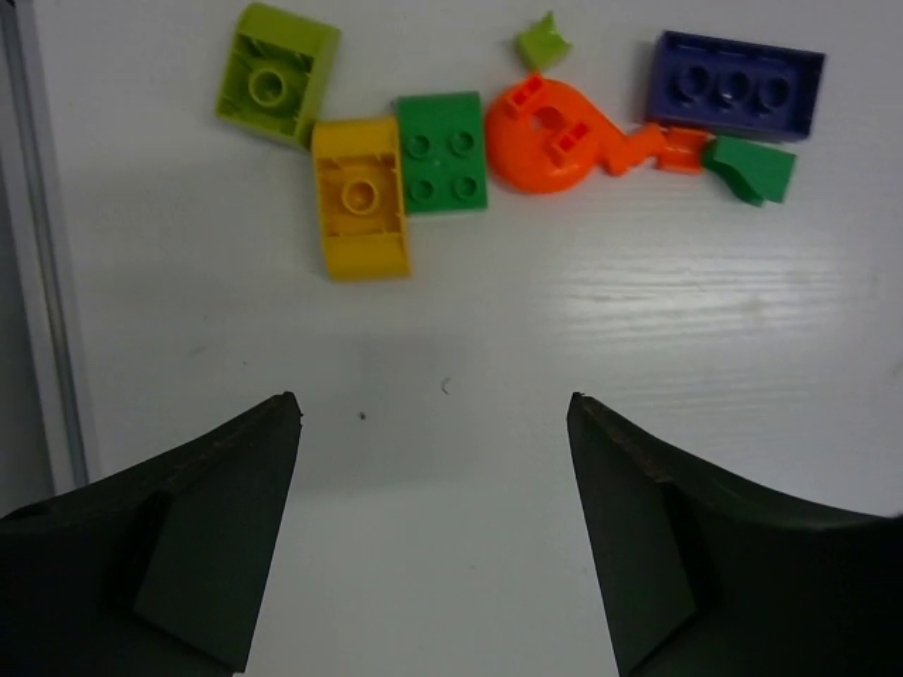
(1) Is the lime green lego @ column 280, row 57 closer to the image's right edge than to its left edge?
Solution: No
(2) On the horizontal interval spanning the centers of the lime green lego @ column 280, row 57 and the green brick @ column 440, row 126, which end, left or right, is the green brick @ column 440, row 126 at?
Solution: Right
